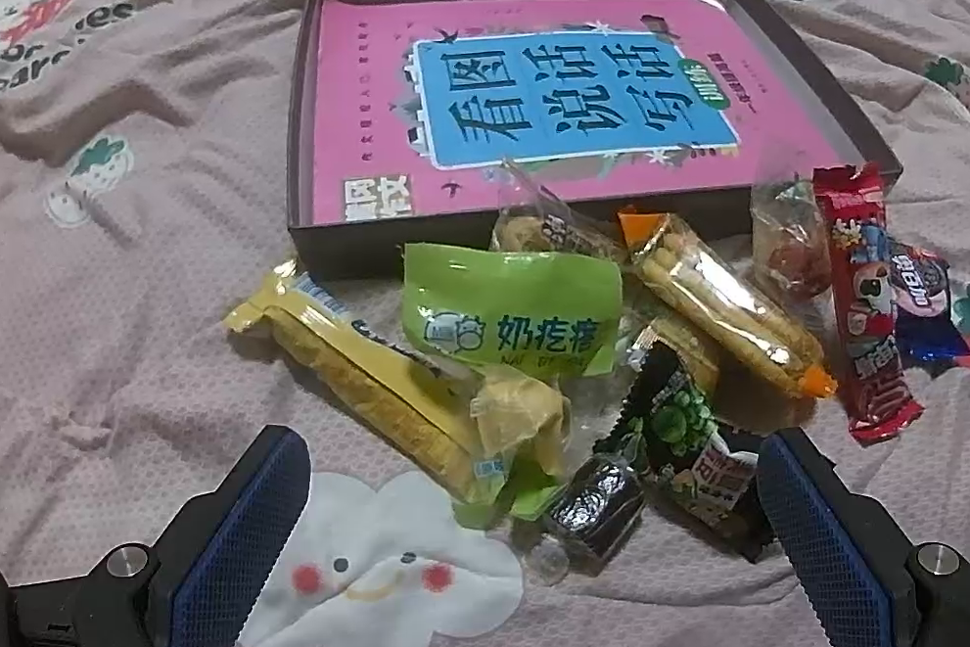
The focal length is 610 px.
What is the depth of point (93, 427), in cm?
18.5
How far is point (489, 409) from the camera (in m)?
0.187
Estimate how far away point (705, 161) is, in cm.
30.5
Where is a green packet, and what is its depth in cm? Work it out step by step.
Pixel: (542, 314)
Edges: (402, 304), (619, 320)
Size in pixels = √((619 − 402)² + (320 − 304)²) = 218 px
Real size ≈ 7.5 cm
Depth = focal length × real size ÷ size in pixels = 610 × 7.5 ÷ 218 = 21.0 cm
